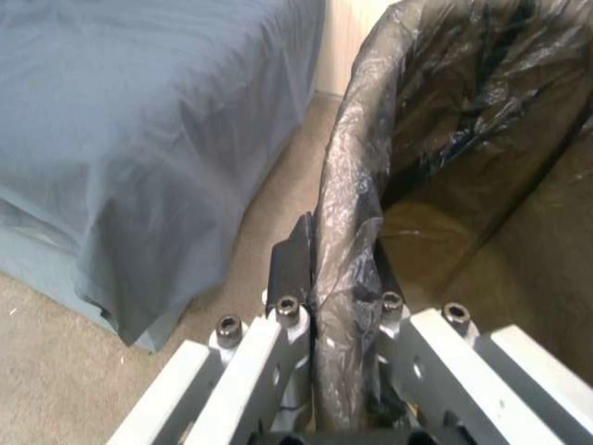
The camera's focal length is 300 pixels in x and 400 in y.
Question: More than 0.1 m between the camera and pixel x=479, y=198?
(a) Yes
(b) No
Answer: (a) Yes

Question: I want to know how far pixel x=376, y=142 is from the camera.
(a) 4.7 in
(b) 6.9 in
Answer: (a) 4.7 in

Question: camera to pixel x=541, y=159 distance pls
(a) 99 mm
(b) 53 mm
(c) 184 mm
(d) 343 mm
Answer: (c) 184 mm

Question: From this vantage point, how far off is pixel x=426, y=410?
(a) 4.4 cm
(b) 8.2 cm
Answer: (b) 8.2 cm

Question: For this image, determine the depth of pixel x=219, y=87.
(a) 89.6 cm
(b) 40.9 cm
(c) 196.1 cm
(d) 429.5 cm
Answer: (b) 40.9 cm

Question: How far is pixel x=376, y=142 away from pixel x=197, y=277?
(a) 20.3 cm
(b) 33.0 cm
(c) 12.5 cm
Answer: (b) 33.0 cm

